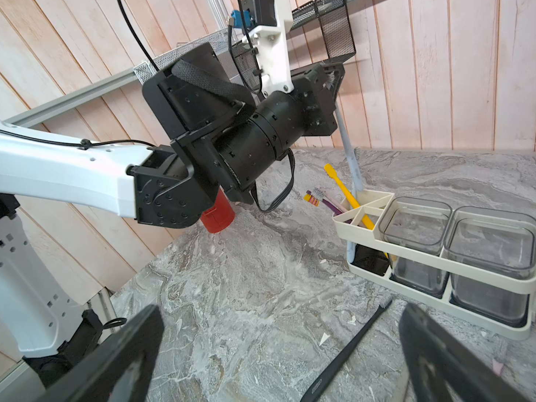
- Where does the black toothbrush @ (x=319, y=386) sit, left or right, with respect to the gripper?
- right
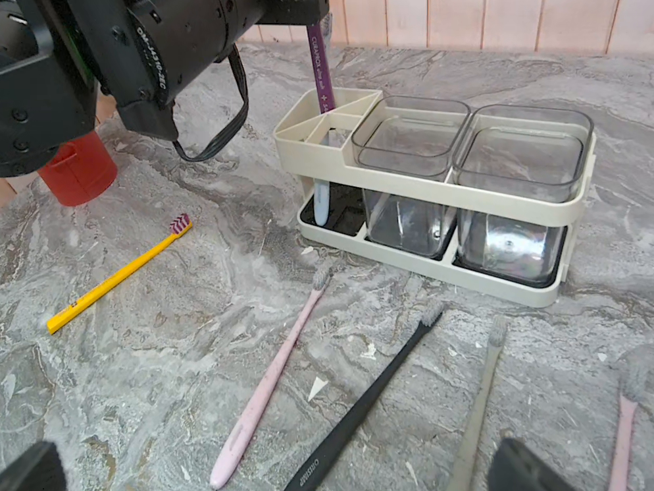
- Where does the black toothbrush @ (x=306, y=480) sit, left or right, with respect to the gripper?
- right
